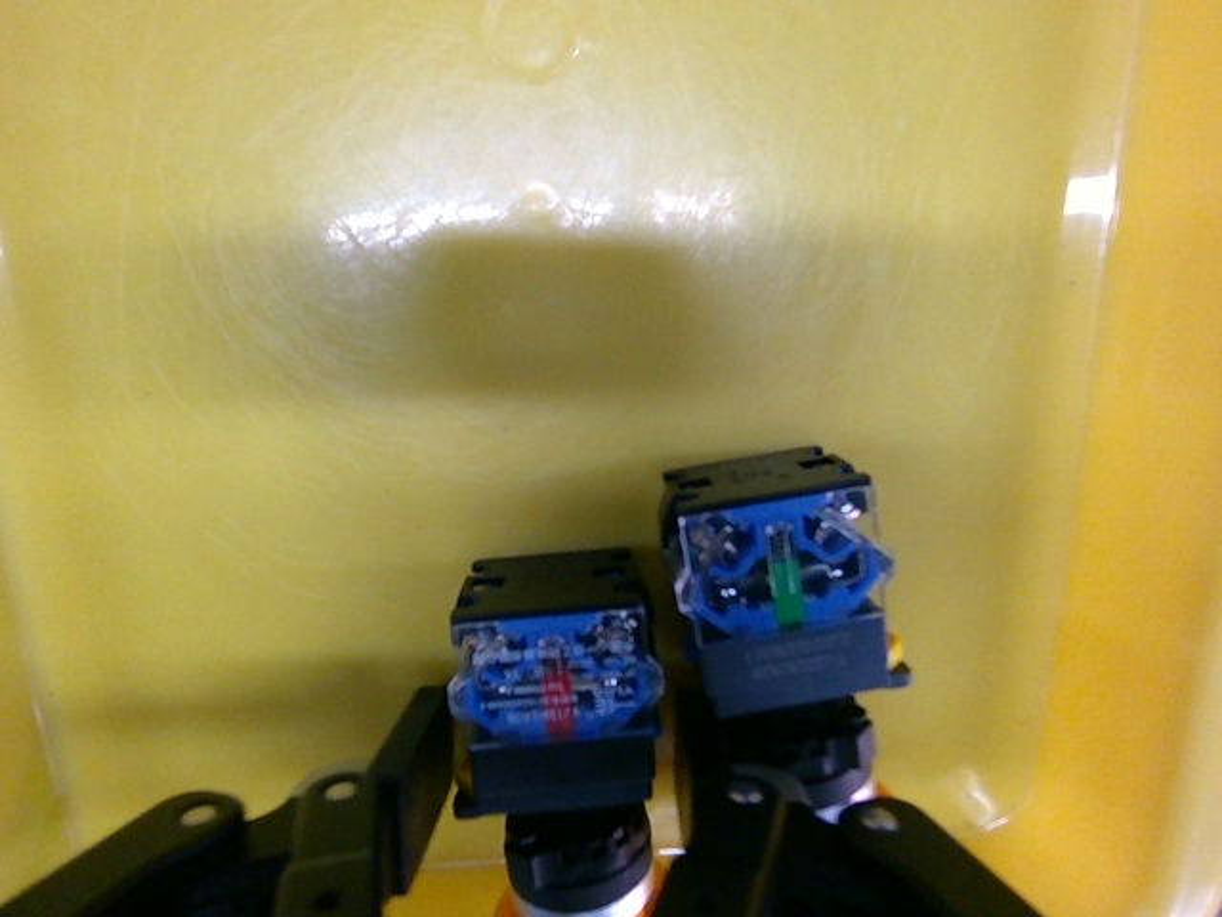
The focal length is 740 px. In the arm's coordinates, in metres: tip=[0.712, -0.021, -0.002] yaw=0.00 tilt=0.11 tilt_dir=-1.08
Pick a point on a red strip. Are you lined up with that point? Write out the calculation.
Red strip: at (554, 688)
Going straight down, the gripper lands at: (567, 730)
Offset right in the image ≈ -0.001 m
Offset up in the image ≈ 0.028 m
Image right, in the arm's axes = (cos(yaw), sin(yaw)) = (cos(0.00), sin(0.00)) = (1.000, 0.000)
Image up, in the arm's axes = (-sin(yaw), cos(yaw)) = (0.000, 1.000)
Move = offset right · image right + offset up · image up = -0.001 · (1.000, 0.000) + 0.028 · (0.000, 1.000) = (-0.001, 0.028) m
Target = tip + move = (0.712, -0.021) + (-0.001, 0.028) = (0.711, 0.007) m
Distance to move = √((-0.001)² + 0.028²) = 0.028 m
Lined up (within 0.02 m)? 0.028 ≥ 0.02, so no
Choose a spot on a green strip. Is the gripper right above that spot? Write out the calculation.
Green strip: at (781, 591)
Going straight down, the gripper lands at: (567, 730)
Offset right in the image ≈ 0.036 m
Offset up in the image ≈ 0.046 m
Image right, in the arm's axes = (cos(yaw), sin(yaw)) = (cos(0.00), sin(0.00)) = (1.000, 0.000)
Image up, in the arm's axes = (-sin(yaw), cos(yaw)) = (0.000, 1.000)
Move = offset right · image right + offset up · image up = 0.036 · (1.000, 0.000) + 0.046 · (0.000, 1.000) = (0.036, 0.046) m
Target = tip + move = (0.712, -0.021) + (0.036, 0.046) = (0.748, 0.025) m
Distance to move = √(0.036² + 0.046²) = 0.058 m
Lined up (within 0.02 m)? 0.058 ≥ 0.02, so no
